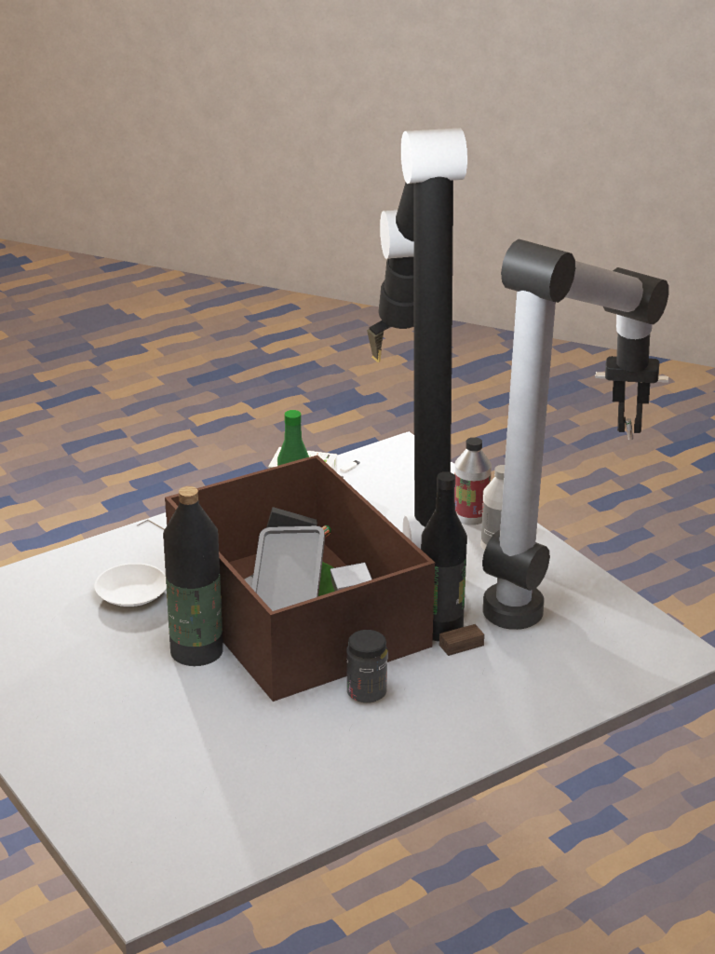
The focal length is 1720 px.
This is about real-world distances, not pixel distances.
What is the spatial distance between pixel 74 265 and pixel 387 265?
3515 mm

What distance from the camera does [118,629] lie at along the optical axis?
2.92 meters

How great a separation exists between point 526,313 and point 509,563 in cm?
45.1

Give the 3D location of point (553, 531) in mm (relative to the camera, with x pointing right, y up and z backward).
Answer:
(544, -151, -4771)

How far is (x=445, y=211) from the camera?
8.927ft

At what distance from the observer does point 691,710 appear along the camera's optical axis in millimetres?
4096

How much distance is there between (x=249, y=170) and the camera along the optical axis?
5.95 m

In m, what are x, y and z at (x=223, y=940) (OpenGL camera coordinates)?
(-0.269, -0.931, -3.458)

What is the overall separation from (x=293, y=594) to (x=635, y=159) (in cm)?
298.2

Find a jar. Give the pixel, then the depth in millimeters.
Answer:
(367, 666), 2709 millimeters

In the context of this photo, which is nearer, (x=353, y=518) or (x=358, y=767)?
(x=358, y=767)

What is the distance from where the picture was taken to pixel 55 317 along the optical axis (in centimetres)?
593.1

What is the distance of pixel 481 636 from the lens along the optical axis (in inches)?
113.17

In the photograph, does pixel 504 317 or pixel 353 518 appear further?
pixel 504 317

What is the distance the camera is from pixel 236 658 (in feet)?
9.36

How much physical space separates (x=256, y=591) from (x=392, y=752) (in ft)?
1.25

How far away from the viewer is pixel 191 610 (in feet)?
9.11

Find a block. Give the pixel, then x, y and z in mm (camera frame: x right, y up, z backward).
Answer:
(461,639), at (173, -270, -2862)

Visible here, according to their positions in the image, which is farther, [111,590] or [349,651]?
[111,590]
